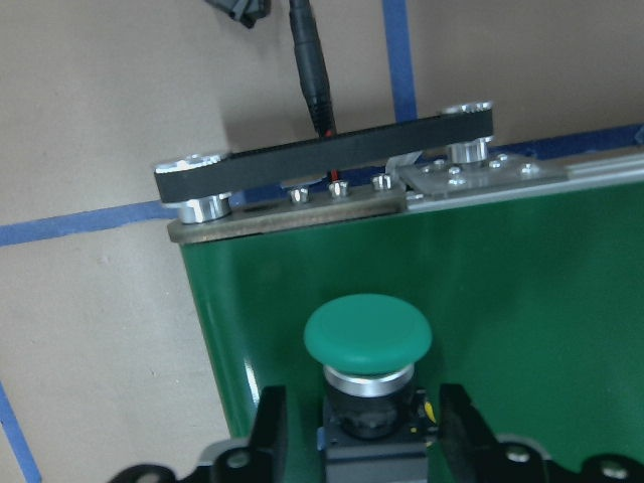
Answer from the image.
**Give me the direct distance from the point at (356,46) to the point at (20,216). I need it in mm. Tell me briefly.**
The distance of the point at (356,46) from the point at (20,216) is about 179 mm.

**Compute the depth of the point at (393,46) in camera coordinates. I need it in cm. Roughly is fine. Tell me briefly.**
The distance between the lens and the point at (393,46) is 20 cm.

